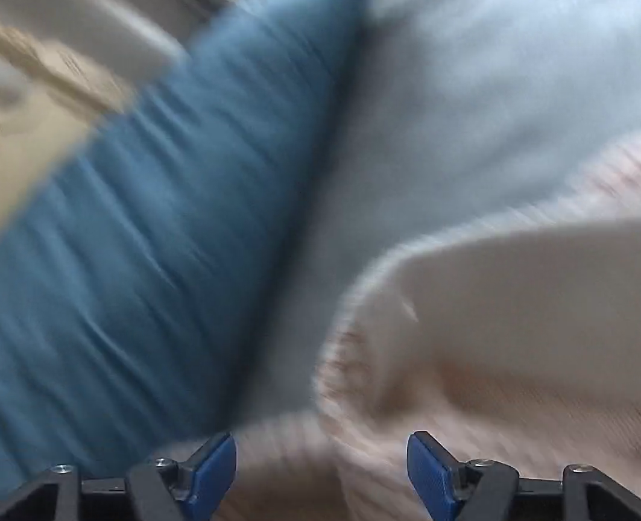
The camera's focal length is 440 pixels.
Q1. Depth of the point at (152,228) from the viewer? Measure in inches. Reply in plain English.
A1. The distance between the lens and the point at (152,228) is 16.0 inches.

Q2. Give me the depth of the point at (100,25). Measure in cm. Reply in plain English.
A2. The z-distance from the camera to the point at (100,25) is 114.1 centimeters.

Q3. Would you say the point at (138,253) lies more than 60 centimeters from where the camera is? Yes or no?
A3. No

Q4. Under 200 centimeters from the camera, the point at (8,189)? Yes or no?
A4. Yes

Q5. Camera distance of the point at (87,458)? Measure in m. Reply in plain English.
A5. The point at (87,458) is at a depth of 0.335 meters.

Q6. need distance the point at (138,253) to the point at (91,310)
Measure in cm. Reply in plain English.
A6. The estimated distance from the point at (91,310) to the point at (138,253) is 6.8 centimeters.

